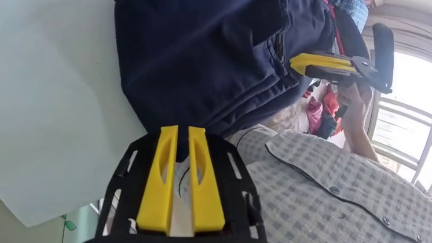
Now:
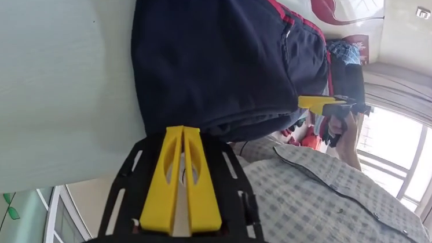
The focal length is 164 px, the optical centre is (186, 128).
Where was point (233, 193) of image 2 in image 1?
on the gripper
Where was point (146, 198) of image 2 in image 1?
on the gripper
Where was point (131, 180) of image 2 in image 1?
on the gripper
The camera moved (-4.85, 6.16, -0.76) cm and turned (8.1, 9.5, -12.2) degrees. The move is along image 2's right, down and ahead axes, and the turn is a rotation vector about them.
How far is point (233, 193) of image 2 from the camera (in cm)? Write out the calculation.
In image 1: it moves with the camera, so can't triangulate
Depth by eye ≈ 7.5 cm
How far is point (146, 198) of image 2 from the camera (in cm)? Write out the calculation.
In image 1: it moves with the camera, so can't triangulate
Depth by eye ≈ 7.1 cm
